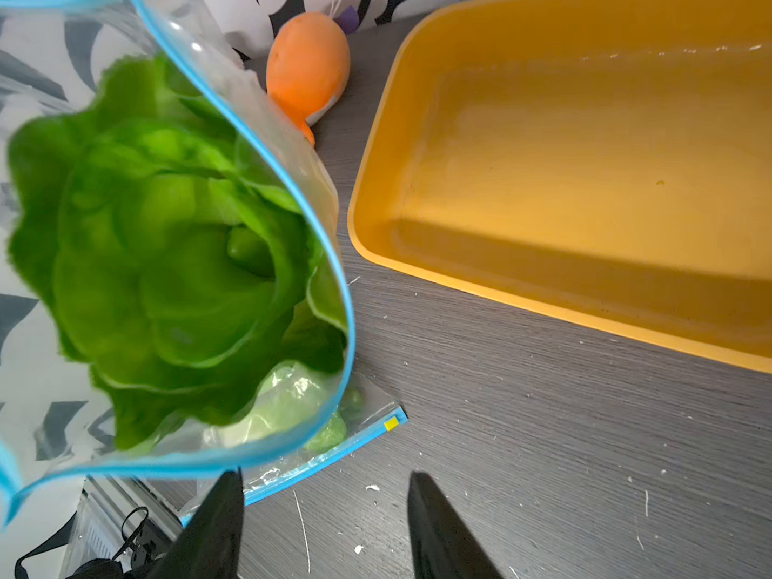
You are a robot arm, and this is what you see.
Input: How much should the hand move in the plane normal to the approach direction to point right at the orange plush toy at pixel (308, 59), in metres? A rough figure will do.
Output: left: 0.03 m, up: 0.12 m
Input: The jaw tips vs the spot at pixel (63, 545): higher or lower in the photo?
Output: higher
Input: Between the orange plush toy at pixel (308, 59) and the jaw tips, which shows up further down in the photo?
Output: the jaw tips
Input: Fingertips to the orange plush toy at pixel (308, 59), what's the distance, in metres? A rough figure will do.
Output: approximately 0.45 m
